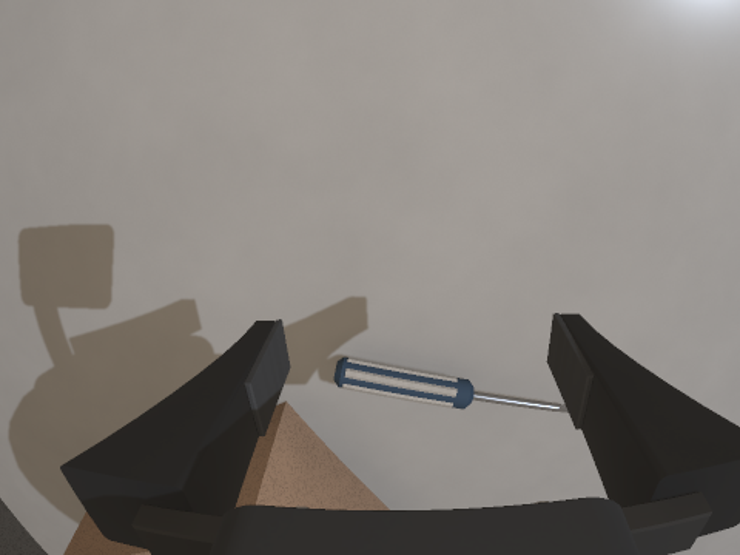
Prompt: the move, not forward, that aims the claw at the screwdriver located at (x=421, y=386)?
Response: Right 0.3 cm / down 6.7 cm

Prompt: The screwdriver located at (x=421, y=386) is how far from the camera?
Response: Roughly 22.0 cm

Prompt: Are you pointing at point (x=526, y=173) closely enough that the miss is under 3 cm?
Response: No

Prompt: Should the TCP slide left or right to align with point (x=534, y=296)?
Response: Right

Prompt: How far ahead of your fingertips is point (x=526, y=173), counting only the way the gripper faces?
Response: Roughly 8.1 cm

